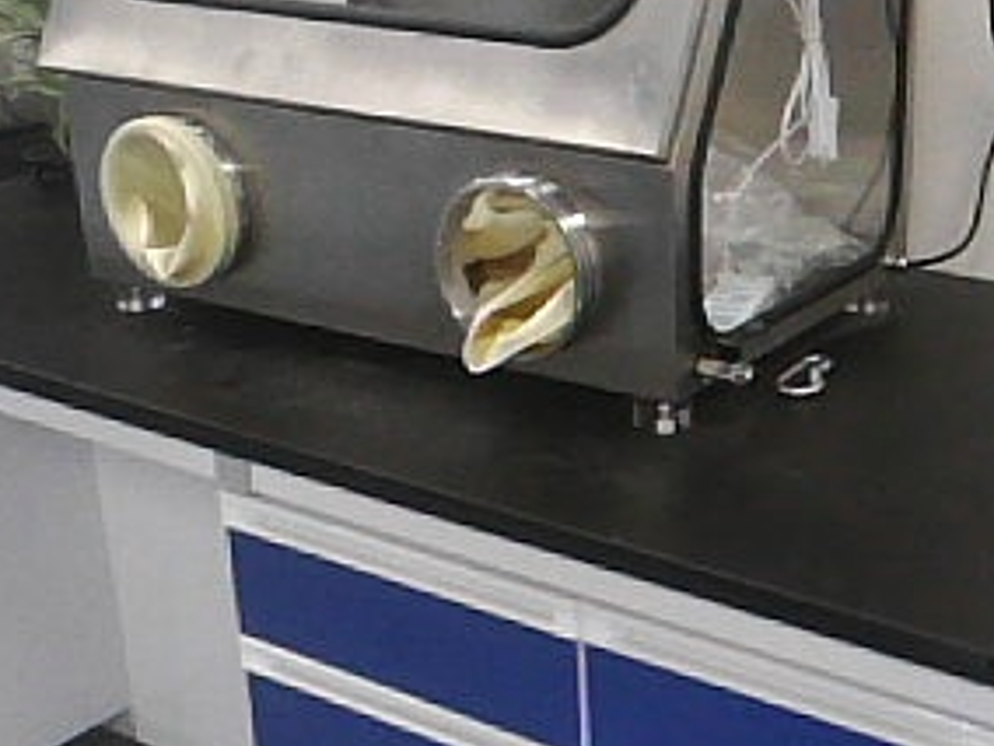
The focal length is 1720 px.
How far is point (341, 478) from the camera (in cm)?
146.8
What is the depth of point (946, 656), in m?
1.20
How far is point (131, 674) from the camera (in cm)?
239.8
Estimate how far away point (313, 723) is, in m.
1.63
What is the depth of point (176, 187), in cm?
169.4
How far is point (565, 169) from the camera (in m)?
1.43
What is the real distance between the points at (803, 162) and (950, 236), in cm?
20.9
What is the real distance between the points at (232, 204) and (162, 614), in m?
0.87
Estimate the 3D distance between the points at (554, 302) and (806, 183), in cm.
58.1
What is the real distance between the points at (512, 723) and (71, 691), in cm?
109.3
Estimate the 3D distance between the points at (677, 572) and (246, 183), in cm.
61.2
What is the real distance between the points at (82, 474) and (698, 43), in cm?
124.3
